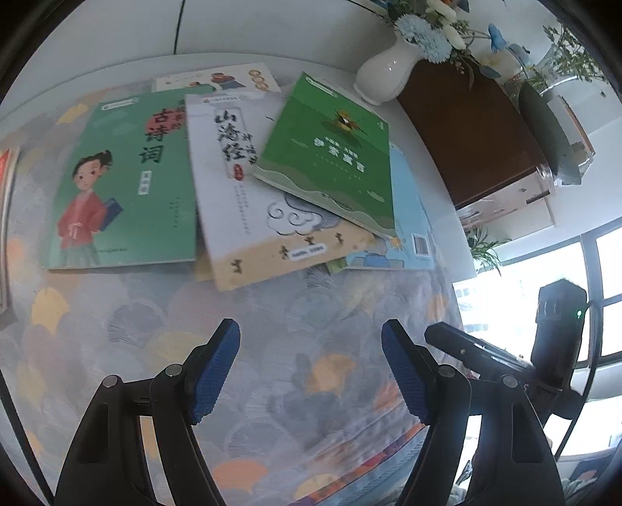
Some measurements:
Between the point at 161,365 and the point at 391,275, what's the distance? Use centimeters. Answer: 25.9 centimetres
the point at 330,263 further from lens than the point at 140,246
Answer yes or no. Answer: yes
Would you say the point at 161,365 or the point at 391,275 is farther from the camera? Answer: the point at 391,275
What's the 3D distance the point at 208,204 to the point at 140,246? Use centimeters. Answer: 6.8 centimetres
